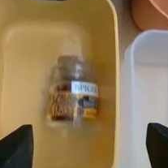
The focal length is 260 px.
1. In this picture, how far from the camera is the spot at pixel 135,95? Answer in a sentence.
The spot at pixel 135,95 is at a depth of 25.6 cm.
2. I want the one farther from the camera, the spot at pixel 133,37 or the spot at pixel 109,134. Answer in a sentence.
Of the two, the spot at pixel 133,37 and the spot at pixel 109,134, the farther is the spot at pixel 133,37.
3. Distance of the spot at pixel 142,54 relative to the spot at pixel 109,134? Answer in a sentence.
Measured point to point, the spot at pixel 109,134 and the spot at pixel 142,54 are 8.4 cm apart.
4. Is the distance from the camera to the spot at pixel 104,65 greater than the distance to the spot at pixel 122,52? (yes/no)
No
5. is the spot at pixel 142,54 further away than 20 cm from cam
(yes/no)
Yes
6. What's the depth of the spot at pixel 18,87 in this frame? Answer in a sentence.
Measured from the camera, the spot at pixel 18,87 is 23.8 cm away.
